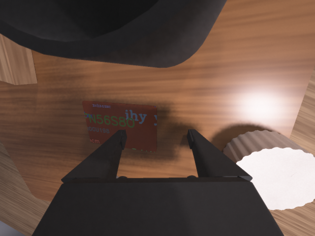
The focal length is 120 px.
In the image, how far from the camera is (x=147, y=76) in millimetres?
110

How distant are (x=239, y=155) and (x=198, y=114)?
1.78 inches

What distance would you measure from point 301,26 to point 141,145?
153 millimetres

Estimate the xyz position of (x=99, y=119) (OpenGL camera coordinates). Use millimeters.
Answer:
(-66, -2, -139)

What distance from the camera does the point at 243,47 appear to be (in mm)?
88

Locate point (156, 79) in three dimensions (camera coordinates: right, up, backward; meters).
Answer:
(-0.001, 0.035, -0.109)

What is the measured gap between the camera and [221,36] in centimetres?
8.8

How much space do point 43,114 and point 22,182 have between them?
196 mm

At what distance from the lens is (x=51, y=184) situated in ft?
0.703

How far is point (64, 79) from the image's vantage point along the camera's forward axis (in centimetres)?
13.2

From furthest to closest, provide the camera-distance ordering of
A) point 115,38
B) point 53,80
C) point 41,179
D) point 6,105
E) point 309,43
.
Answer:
point 41,179 → point 6,105 → point 53,80 → point 309,43 → point 115,38

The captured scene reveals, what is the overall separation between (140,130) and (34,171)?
227mm

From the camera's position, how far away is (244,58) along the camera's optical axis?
0.294ft

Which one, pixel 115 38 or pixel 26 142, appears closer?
pixel 115 38

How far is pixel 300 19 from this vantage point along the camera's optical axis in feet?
0.250

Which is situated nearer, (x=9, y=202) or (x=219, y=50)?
(x=219, y=50)

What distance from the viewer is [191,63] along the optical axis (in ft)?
0.323

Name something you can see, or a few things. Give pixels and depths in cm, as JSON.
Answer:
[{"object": "card", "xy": [122, 118], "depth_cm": 13.1}, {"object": "cap", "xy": [275, 167], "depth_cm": 8.6}, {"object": "block", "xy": [16, 63], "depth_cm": 12.0}]
